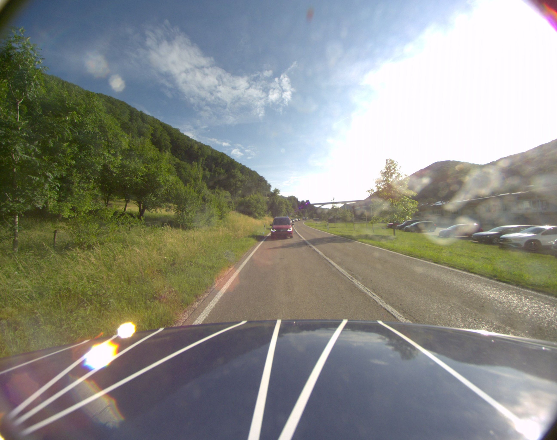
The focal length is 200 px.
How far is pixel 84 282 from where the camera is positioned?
437cm

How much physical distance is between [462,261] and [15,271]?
13.9m

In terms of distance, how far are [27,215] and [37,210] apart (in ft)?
1.01

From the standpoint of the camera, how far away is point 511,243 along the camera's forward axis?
13.9m

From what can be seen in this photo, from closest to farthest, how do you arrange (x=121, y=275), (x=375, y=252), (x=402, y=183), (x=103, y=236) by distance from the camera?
(x=121, y=275)
(x=103, y=236)
(x=375, y=252)
(x=402, y=183)

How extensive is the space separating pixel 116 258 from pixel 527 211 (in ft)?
167

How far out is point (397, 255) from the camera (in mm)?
8157

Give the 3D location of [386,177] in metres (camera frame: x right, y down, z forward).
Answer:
(10.80, -4.52, 19.80)

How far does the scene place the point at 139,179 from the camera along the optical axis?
12.9 m

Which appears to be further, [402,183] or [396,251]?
[402,183]

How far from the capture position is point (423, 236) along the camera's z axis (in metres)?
22.9

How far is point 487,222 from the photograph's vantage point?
118ft

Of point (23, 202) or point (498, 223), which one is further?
point (498, 223)

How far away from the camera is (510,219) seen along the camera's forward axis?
3159 cm

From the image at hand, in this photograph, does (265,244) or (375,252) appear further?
(265,244)

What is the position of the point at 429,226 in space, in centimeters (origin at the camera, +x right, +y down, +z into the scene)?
(2352, 69, 3070)

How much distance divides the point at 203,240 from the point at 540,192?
48.2 meters

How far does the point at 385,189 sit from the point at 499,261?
12.7 metres

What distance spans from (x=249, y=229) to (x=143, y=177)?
9.80 metres

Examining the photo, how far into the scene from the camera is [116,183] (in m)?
12.2

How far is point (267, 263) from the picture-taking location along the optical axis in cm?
737

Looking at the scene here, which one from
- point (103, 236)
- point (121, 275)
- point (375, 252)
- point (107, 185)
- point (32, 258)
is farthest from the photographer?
point (107, 185)

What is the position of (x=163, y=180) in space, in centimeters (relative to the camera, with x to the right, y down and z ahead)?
(-793, -283, 1340)
